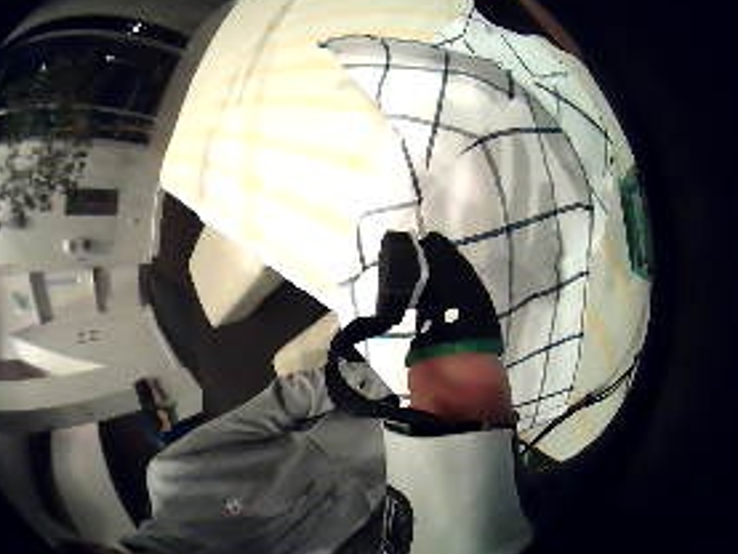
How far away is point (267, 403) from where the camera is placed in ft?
1.12

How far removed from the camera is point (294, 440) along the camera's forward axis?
0.31 meters

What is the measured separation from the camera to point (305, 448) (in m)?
0.30

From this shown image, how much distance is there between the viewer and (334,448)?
31.4 cm

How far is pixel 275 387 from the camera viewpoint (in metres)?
0.38

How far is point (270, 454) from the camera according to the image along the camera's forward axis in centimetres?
25.8

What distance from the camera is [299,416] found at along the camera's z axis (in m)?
0.36

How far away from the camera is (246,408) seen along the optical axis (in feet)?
1.05
